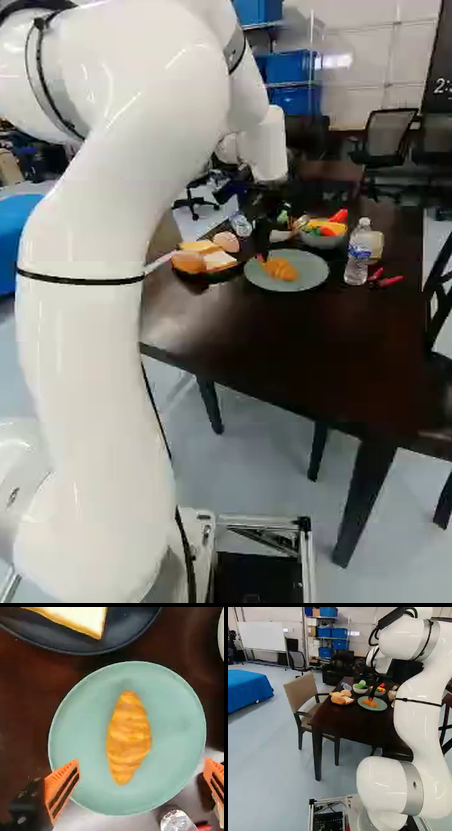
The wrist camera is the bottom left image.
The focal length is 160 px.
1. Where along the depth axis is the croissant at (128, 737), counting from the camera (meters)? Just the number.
0.216
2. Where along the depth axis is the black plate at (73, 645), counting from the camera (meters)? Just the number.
0.220
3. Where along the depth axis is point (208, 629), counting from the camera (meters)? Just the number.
0.254
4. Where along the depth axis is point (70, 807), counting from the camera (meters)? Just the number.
0.271
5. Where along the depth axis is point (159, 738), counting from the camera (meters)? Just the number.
0.269
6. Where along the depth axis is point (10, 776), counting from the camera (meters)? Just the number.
0.248
